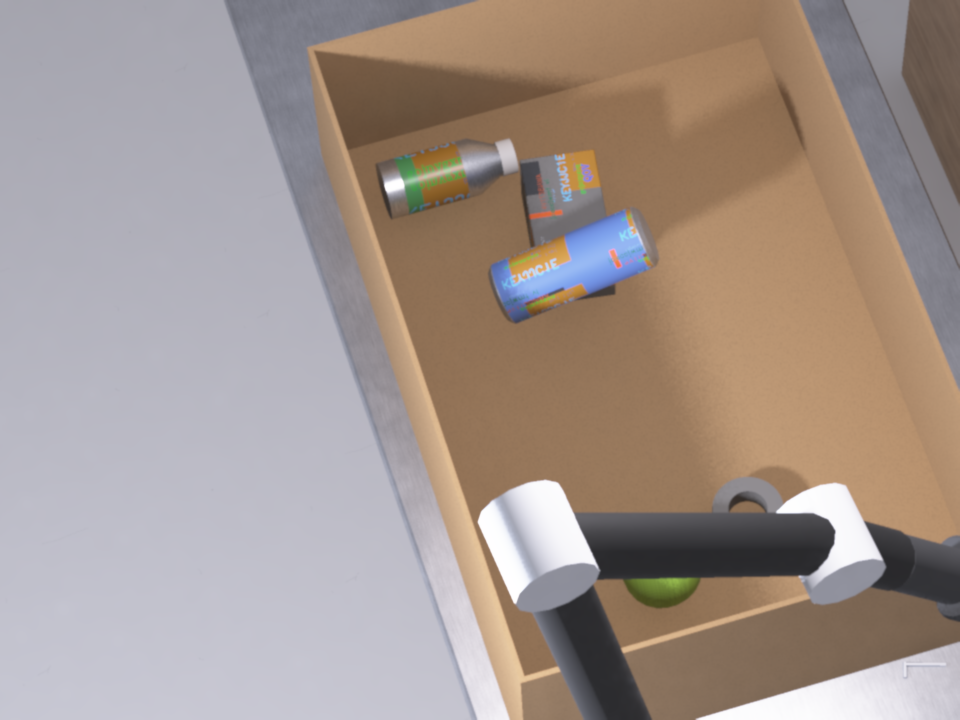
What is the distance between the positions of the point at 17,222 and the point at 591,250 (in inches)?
50.20

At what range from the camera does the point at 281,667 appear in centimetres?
408.3

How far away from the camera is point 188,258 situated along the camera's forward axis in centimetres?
432.0

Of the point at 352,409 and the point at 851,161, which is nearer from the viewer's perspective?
the point at 851,161

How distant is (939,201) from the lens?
432.1 cm

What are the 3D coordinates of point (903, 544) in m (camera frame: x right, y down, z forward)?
(0.289, 0.126, 2.704)

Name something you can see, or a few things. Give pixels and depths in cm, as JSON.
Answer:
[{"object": "bottle", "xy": [443, 174], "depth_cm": 334.6}]

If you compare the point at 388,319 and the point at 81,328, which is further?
the point at 81,328

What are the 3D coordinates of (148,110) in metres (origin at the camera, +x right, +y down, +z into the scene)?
(-0.370, -0.278, 4.412)

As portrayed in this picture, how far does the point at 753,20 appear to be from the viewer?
343.0 cm

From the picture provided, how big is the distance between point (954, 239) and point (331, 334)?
68.4 centimetres

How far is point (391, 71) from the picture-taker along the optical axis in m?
3.329

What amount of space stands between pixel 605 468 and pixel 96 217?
4.045 feet

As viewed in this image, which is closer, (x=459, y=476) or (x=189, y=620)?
(x=459, y=476)

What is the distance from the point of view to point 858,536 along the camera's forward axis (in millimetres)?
2650

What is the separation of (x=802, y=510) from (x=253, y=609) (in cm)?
153.4

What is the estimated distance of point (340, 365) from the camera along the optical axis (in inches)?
167.31

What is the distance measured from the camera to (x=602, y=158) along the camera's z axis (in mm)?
3402
